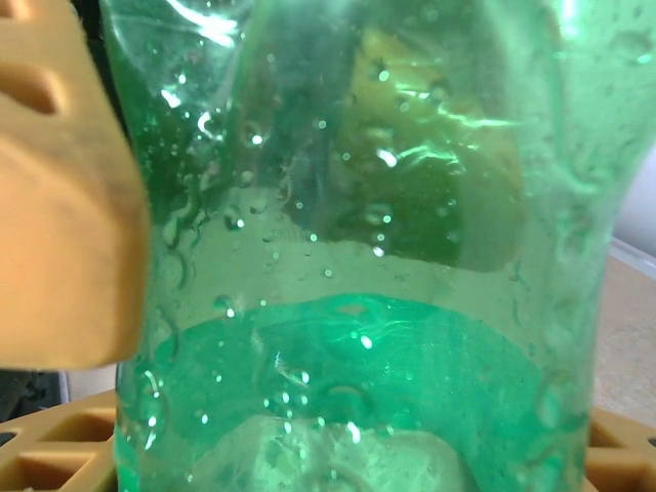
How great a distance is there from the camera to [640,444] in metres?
0.061

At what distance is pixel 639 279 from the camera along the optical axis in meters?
0.521

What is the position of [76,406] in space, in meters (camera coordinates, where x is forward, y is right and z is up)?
(0.071, -0.044, -0.029)

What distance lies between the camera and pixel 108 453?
0.061 m

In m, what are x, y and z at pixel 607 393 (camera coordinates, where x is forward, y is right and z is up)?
(0.425, 0.299, -0.159)

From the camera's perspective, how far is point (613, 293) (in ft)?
1.678

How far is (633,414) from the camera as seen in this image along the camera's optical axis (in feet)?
1.332

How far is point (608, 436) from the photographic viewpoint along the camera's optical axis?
0.064m

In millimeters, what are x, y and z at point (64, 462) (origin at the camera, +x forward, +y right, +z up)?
(59, -39, -32)

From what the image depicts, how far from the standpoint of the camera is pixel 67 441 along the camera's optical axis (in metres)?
0.064

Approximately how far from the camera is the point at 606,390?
42.6cm

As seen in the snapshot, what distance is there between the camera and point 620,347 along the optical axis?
0.458m
